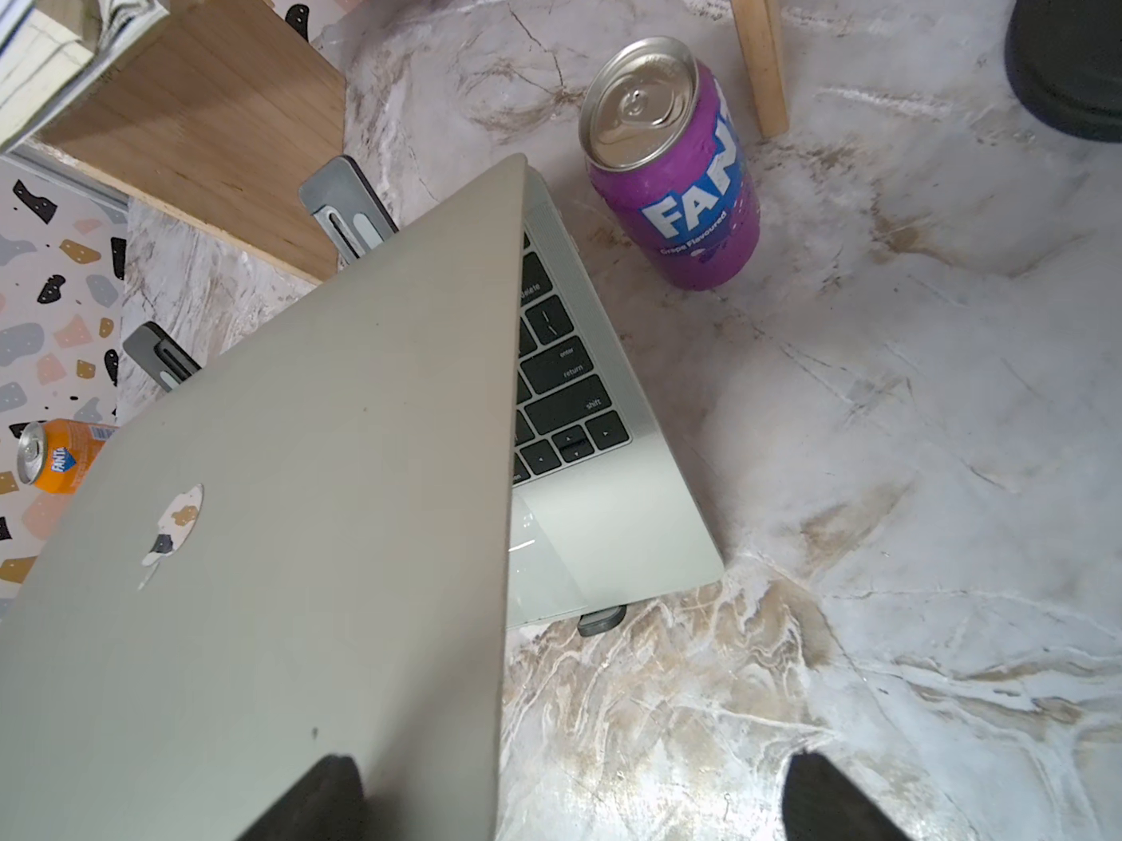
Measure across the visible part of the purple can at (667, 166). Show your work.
Actual size ≈ 6.5 cm
Edges: (597, 189), (738, 144)
Size in pixels = sqrt((738 - 597)^2 + (189 - 144)^2) = 148 px
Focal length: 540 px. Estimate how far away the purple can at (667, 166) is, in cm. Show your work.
Depth = focal length * actual size / size in pixels = 540 * 6.5 / 148 = 23.7 cm
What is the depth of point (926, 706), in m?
0.25
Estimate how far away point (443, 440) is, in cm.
13.1
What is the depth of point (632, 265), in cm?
35.1
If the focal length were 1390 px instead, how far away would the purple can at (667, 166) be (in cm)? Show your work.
Depth = focal length * actual size / size in pixels = 1390 * 6.5 / 148 = 61.0 cm
